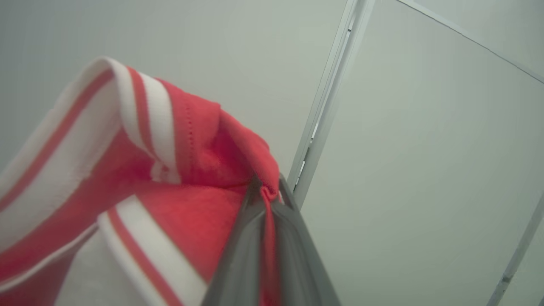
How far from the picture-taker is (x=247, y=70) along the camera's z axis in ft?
1.831

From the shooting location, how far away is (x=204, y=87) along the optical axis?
0.543 meters

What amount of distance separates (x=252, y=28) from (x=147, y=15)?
0.842ft

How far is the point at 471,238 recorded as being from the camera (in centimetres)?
79.9

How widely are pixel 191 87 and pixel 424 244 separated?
0.954 m

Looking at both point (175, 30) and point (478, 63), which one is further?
point (478, 63)

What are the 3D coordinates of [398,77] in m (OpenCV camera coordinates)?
(0.388, -0.264, 0.636)

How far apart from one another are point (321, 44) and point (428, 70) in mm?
369

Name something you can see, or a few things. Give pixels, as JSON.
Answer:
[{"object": "garment", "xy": [199, 170]}]

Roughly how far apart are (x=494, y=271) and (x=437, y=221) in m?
0.447

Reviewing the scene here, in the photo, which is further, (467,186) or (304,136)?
(467,186)

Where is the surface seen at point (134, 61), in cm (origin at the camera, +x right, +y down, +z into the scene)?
(-34.1, -24.9, 49.6)

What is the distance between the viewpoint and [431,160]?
0.709 meters

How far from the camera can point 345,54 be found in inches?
23.34

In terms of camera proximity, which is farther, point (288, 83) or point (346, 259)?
point (346, 259)

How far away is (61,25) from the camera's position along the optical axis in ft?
1.473

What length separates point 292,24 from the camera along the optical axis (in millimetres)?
557

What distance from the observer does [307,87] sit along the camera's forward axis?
1.950 ft
